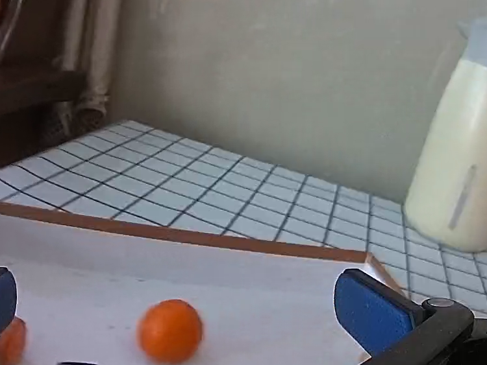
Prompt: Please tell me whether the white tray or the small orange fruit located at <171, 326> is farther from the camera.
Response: the white tray

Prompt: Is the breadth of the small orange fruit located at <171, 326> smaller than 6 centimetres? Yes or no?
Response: yes

